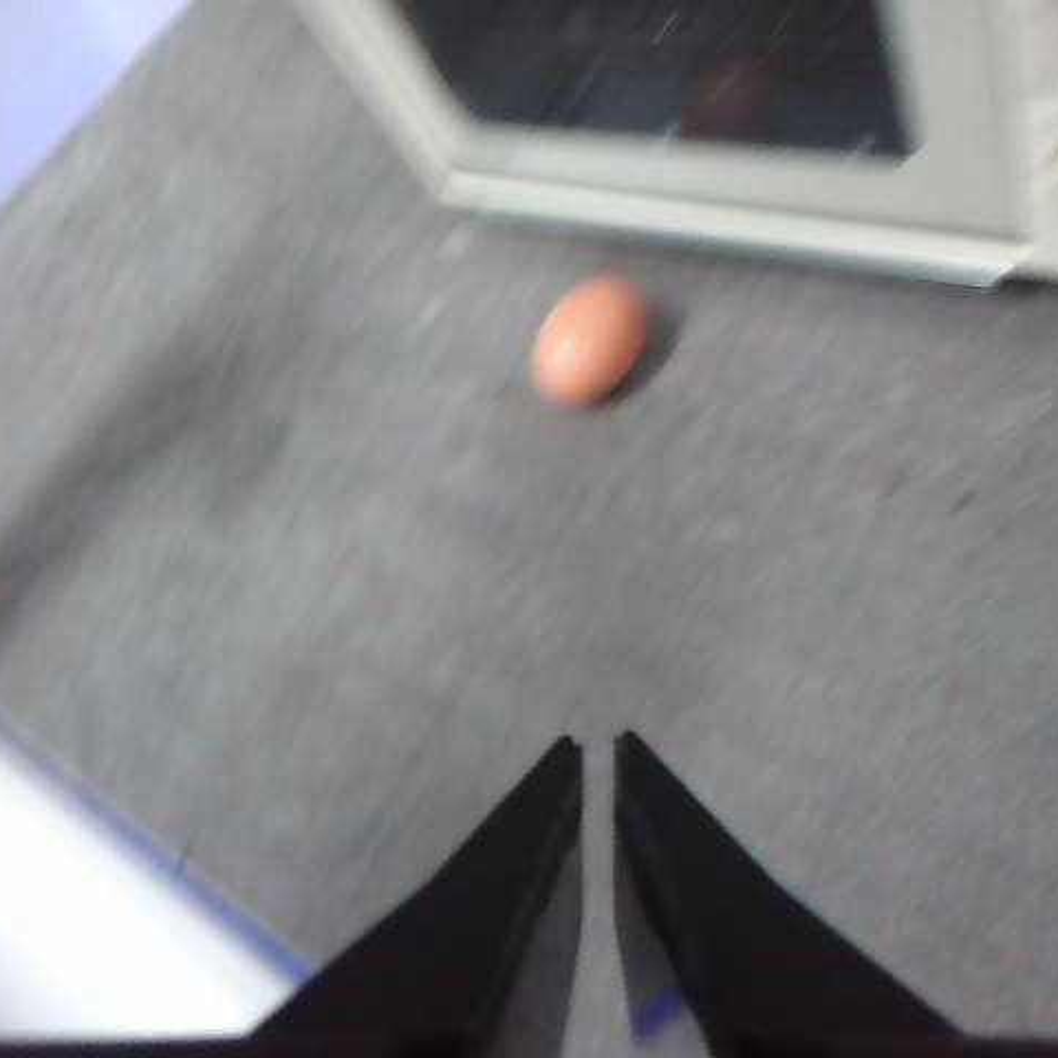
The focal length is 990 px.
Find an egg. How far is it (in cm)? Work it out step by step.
Location: (591, 336)
Edges: (559, 402), (621, 278)
Apparent size = sqrt((621 - 559)^2 + (402 - 278)^2) = 139 px
Physical size: about 6.2 cm
Depth = focal length * physical size / apparent size = 990 * 6.2 / 139 = 44.2 cm
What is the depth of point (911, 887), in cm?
29.6
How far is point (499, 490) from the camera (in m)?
0.435
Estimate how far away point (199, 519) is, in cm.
49.8
